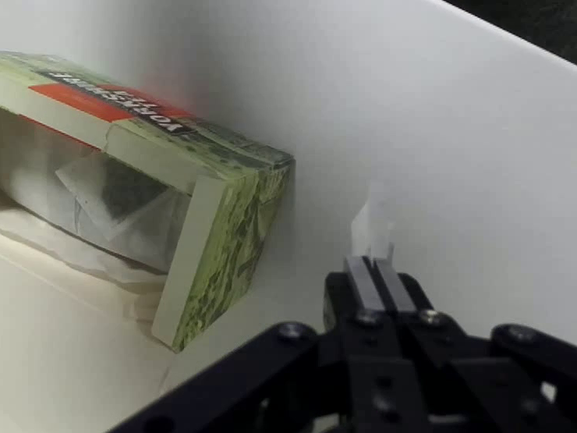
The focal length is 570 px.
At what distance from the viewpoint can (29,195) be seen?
47.0cm

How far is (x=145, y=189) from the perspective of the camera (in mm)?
430

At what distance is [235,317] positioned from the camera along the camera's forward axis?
503 millimetres

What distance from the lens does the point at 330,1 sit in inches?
16.29

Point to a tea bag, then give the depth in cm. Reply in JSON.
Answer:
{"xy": [108, 193], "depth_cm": 42.8}

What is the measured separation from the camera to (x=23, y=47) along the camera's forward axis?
0.510m

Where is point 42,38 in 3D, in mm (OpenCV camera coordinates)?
(-217, -157, 501)

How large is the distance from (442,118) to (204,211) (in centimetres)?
18.4

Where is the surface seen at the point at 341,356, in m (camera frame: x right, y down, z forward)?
(0.011, 0.029, 0.119)

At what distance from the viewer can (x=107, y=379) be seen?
392mm

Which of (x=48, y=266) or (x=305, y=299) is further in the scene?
(x=305, y=299)

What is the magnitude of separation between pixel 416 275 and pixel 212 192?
18.5cm

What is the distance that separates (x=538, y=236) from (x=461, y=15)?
160 mm

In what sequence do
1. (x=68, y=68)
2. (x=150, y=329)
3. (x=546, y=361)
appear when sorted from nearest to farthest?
(x=546, y=361) < (x=150, y=329) < (x=68, y=68)

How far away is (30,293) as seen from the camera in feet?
1.358

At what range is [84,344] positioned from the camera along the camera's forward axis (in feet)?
1.312

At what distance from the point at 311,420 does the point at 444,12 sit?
0.339 meters

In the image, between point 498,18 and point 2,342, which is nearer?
point 2,342
